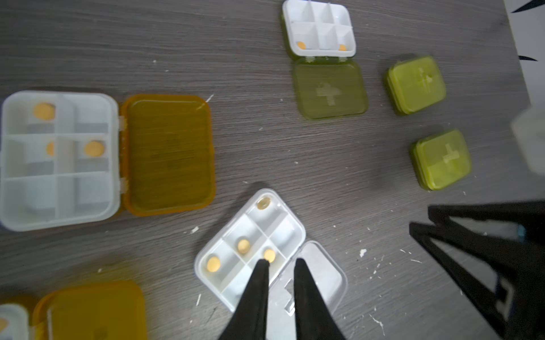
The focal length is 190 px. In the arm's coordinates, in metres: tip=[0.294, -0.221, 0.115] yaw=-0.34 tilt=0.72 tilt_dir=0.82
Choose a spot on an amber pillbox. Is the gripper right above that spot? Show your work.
Amber pillbox: at (59, 159)
Where the gripper would land: (243, 237)
Error right in the picture: about -0.138 m
Error up in the picture: about 0.060 m
Picture right, in the arm's axes = (cos(yaw), sin(yaw)) = (cos(-0.34), sin(-0.34)) = (0.943, -0.333)
Picture up, in the arm's axes = (-sin(yaw), cos(yaw)) = (0.333, 0.943)
Move = error right * picture right + error up * picture up = -0.138 * (0.943, -0.333) + 0.060 * (0.333, 0.943) = (-0.110, 0.103) m
New position = tip + move = (0.294, -0.221) + (-0.110, 0.103) = (0.184, -0.118) m
Distance to move = sqrt((-0.110)^2 + 0.103^2) = 0.151 m
Lined up (within 0.02 m)? 0.151 >= 0.02, so no
